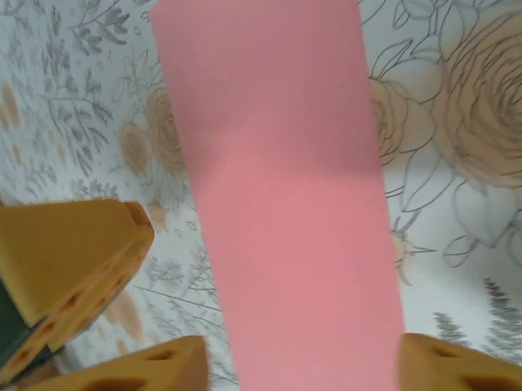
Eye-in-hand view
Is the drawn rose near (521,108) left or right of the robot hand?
Right
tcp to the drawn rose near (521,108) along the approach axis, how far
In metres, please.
0.017 m
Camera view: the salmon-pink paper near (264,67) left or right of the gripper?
Left
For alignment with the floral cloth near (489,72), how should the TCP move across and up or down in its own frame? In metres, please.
Right 0.042 m, up 0.063 m
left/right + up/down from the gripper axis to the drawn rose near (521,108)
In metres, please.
Right 0.048 m, up 0.056 m
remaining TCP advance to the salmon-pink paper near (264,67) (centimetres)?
7.0 cm
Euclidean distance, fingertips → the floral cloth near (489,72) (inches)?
3.1 in
